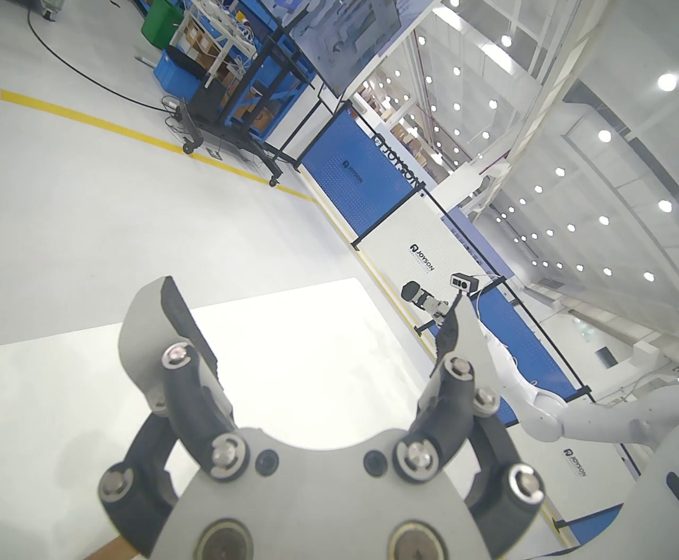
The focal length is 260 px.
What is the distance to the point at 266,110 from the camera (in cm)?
270.4

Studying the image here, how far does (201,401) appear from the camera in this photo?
71 mm

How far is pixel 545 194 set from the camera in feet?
17.215

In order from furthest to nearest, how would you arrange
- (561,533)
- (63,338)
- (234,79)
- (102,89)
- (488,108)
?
(488,108) > (561,533) > (234,79) > (102,89) > (63,338)

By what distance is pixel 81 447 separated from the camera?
19.2 cm

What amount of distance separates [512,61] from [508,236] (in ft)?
12.987

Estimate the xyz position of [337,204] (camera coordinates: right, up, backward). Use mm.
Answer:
(188, 1135, -3618)

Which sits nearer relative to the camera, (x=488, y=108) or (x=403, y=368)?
(x=403, y=368)

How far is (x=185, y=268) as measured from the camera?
1.199 m

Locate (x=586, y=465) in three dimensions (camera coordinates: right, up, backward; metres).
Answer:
(2.866, -1.973, -2.447)

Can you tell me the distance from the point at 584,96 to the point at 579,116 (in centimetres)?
30.9

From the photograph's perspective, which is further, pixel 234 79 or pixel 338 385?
pixel 234 79

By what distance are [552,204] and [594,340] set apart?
2.916 m

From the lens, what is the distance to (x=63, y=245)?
842 millimetres

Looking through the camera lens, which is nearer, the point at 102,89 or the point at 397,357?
the point at 397,357

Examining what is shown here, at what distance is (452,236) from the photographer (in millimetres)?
2944

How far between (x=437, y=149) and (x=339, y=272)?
204.76 inches

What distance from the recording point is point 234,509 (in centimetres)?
4.7

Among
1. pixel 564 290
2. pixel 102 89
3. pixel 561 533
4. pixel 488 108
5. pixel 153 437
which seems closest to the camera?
pixel 153 437

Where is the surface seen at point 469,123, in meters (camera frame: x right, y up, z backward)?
(3.255, 3.613, -5.471)

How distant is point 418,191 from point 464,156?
12.875ft

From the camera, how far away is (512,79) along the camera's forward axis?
386.2cm

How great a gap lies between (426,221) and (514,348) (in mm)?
1771
